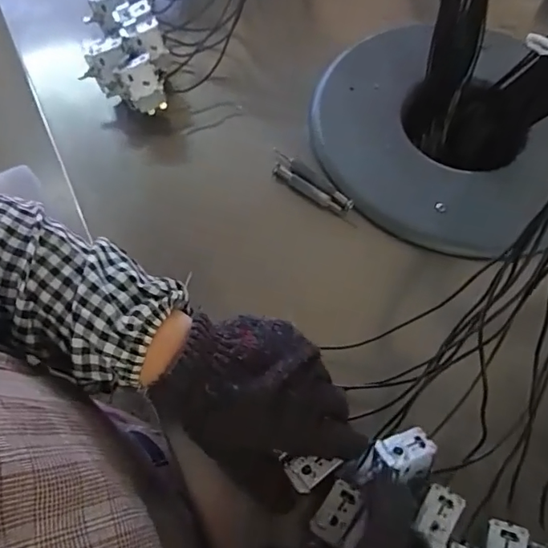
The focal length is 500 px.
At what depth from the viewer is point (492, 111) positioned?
58.9 cm

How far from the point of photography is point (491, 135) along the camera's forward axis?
592 mm

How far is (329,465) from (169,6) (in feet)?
1.80

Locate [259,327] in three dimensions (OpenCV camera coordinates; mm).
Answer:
(-10, 36, 326)

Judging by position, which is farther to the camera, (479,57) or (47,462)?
(479,57)

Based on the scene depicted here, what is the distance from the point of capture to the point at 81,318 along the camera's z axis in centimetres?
28.9

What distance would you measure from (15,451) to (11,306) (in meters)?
0.12

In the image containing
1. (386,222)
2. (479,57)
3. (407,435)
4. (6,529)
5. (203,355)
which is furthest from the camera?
(479,57)

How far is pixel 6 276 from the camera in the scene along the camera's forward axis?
0.30 metres

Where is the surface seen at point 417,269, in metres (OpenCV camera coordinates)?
(0.147, -0.003, 0.530)

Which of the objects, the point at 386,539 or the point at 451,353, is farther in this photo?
the point at 451,353

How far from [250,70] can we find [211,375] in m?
0.44

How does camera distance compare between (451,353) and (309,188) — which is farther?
(309,188)

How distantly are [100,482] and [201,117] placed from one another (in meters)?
0.42

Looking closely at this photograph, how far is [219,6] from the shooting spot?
602mm

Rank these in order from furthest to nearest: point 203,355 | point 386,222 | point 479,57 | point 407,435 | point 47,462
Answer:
point 479,57 > point 386,222 > point 407,435 > point 203,355 > point 47,462

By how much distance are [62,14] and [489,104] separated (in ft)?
1.83

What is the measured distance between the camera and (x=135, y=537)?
239 millimetres

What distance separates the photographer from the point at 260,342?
31.6cm

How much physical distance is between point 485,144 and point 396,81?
129mm

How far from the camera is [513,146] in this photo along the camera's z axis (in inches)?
22.73

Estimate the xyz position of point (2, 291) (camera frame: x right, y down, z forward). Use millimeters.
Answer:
(-168, 11, 300)

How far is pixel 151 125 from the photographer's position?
551mm
